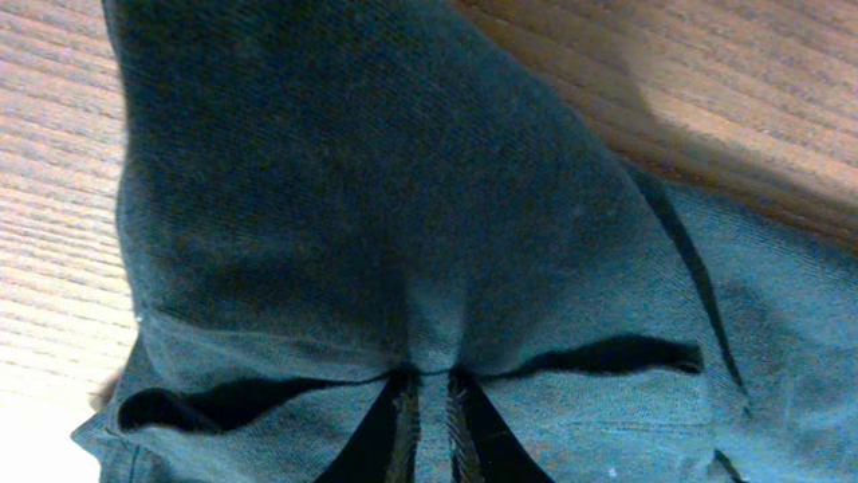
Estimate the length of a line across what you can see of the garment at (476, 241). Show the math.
Real span ≈ 14.1 cm
Opposite edges: (121, 241), (822, 241)
Span in the image = 822 - 121 = 701 px
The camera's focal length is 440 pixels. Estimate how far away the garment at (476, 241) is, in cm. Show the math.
Distance = focal length × real span / span in the image = 440 × 14.1 / 701 = 8.9 cm
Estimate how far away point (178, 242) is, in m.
0.075
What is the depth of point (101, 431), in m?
0.120
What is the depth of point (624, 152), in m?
0.088
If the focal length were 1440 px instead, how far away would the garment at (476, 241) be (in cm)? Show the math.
Distance = focal length × real span / span in the image = 1440 × 14.1 / 701 = 29.0 cm
